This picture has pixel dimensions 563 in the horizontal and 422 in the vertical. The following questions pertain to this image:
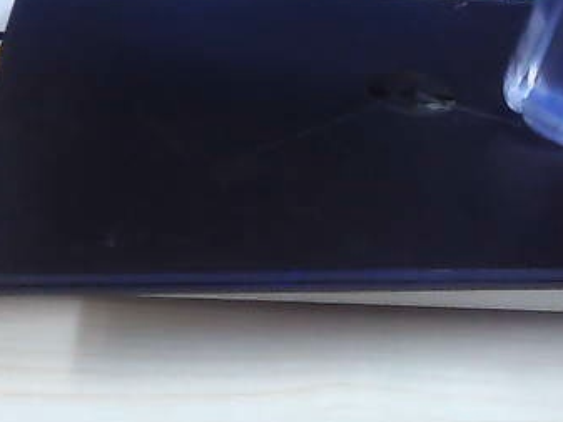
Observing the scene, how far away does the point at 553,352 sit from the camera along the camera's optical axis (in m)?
0.345

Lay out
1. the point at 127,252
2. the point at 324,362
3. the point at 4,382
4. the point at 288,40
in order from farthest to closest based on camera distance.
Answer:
1. the point at 288,40
2. the point at 324,362
3. the point at 4,382
4. the point at 127,252

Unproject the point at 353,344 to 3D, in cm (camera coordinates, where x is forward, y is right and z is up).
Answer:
(33.6, 3.2, -6.0)

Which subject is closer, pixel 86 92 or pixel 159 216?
pixel 159 216

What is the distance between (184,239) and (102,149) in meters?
0.062

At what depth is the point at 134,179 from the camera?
268 millimetres

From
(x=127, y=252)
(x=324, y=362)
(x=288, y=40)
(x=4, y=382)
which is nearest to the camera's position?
(x=127, y=252)

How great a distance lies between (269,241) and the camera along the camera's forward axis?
24.8 centimetres

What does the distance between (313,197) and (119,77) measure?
0.115 metres

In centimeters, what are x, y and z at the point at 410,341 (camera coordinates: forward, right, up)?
(34.2, 5.8, -5.9)

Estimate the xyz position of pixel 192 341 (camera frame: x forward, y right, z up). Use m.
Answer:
(0.328, -0.039, -0.057)

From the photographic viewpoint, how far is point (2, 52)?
1.113ft

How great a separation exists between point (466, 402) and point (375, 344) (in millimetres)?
46

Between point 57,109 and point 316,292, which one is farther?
point 57,109

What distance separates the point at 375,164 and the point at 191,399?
119 millimetres

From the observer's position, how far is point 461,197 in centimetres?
28.1

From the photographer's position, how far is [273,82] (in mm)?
342

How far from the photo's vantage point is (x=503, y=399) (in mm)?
319

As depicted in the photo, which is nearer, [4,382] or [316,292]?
[316,292]

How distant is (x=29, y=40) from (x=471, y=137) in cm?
20.4

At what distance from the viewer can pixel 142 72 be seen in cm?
33.7

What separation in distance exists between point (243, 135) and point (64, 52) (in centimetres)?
10.4

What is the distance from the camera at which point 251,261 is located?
238mm
